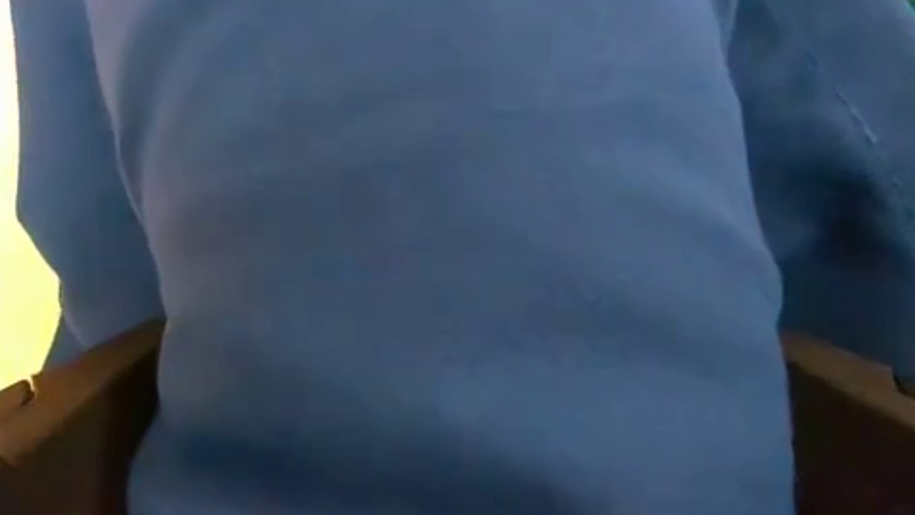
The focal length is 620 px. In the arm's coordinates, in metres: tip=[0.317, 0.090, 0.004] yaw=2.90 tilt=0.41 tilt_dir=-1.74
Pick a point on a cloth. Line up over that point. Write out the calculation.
Cloth: pixel (458, 458)
Going straight down, the gripper lands at: (459, 331)
Error right in the image ≈ -0.003 m
Error up in the image ≈ -0.007 m
Image right, in the arm's axes = (cos(yaw), sin(yaw)) = (cos(2.90), sin(2.90)) = (-0.971, 0.239)
Image up, in the arm's axes = (-sin(yaw), cos(yaw)) = (-0.239, -0.971)
Move = error right × image right + error up × image up = -0.003 × (-0.971, 0.239) + (-0.007) × (-0.239, -0.971) = (0.005, 0.006) m
Goal = tip + move = (0.317, 0.090) + (0.005, 0.006) = (0.322, 0.096) m
Length of the move = √(0.005² + 0.006²) = 0.008 m
Lined up to begin with (within 0.02 m)? 0.008 < 0.02, so yes
